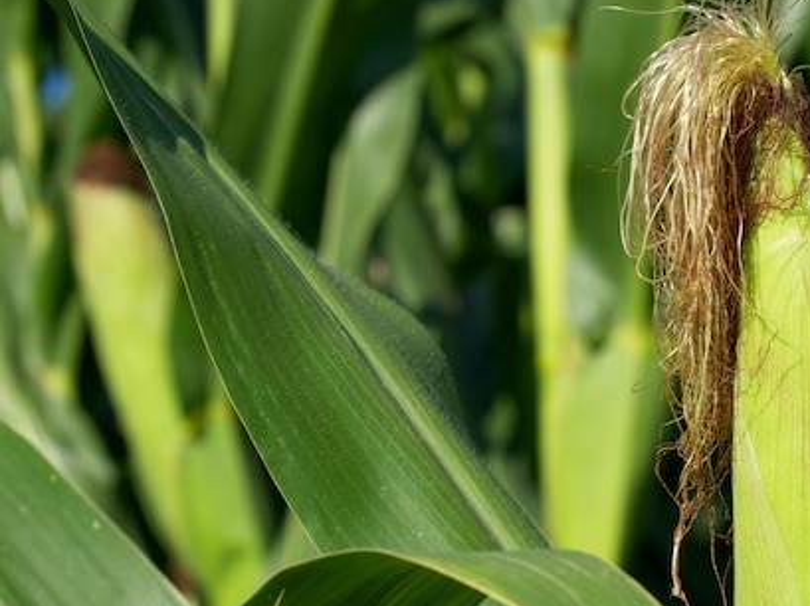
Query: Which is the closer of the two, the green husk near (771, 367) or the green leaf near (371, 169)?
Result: green husk
